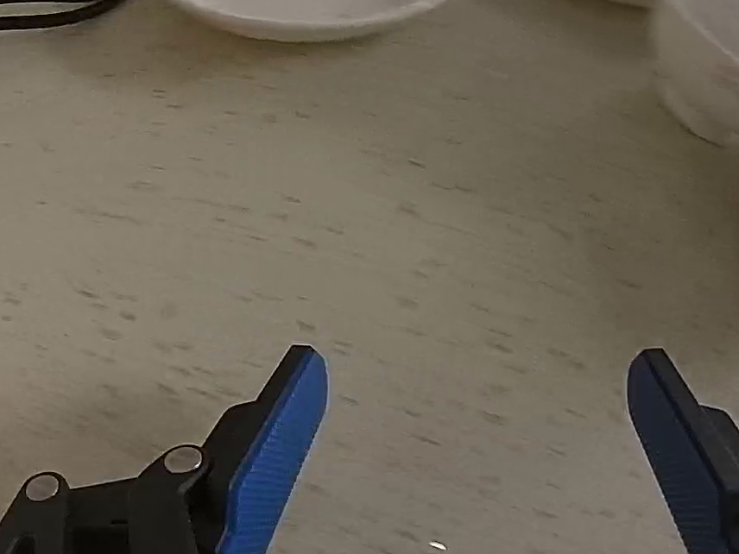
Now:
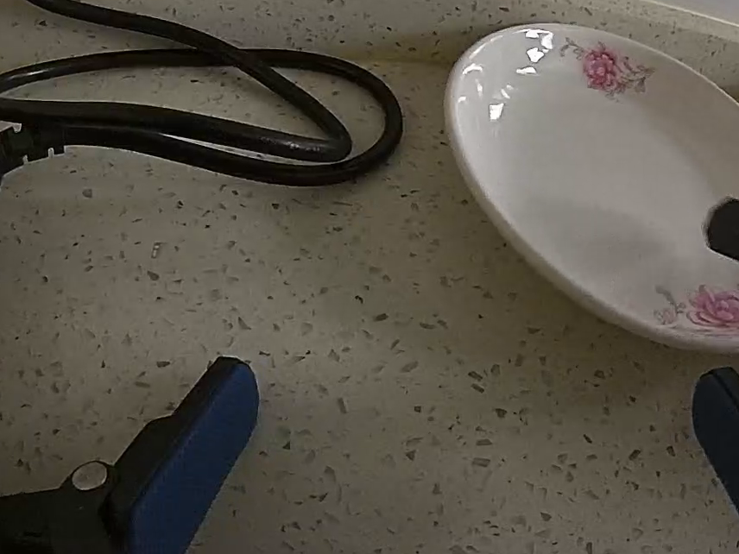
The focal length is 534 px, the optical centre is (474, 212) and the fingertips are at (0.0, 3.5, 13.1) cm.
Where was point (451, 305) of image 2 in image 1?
[153, 57]
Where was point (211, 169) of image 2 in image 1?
[14, 30]
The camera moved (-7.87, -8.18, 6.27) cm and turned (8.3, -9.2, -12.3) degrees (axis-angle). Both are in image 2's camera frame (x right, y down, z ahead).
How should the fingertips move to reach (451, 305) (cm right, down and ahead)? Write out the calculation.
In image 1: (153, 57)
Lens distortion: too large to triangulate
Depth ≈ 14.2 cm
Right of the camera = (x - centre x) · depth / focal length = (451 - 474) · 14.2 / 534 = -0.6 cm
Down from the camera = (y - centre y) · depth / focal length = (305 - 212) · 14.2 / 534 = 2.5 cm
Offset = (right, down, depth) - fingertips = (-0.6, 2.5, 14.2) - (0.0, 3.5, 13.1) = (-0.6, -1.0, 1.1) cm
Between the fingers? maybe
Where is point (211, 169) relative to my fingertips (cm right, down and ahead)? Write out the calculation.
In image 1: (14, 30)
Lens distortion: too large to triangulate
Depth ≈ 13.4 cm
Right of the camera ≈ -7.2 cm
Down from the camera ≈ -1.2 cm
Offset = (right, down, depth) - fingertips = (-7.2, -1.2, 13.4) - (0.0, 3.5, 13.1) = (-7.2, -4.7, 0.3) cm
Between the fingers? no
